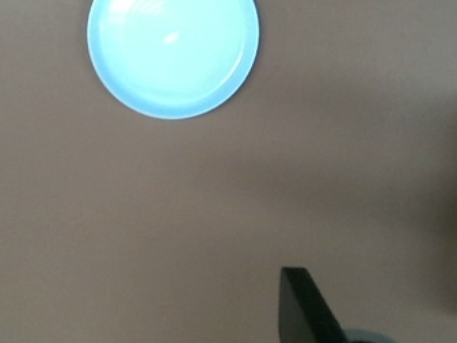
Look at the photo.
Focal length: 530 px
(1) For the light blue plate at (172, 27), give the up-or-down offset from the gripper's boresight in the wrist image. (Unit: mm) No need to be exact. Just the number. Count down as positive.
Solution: -103
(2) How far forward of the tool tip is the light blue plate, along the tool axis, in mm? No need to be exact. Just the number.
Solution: 426
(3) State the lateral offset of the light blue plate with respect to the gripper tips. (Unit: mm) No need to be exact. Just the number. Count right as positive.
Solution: 26
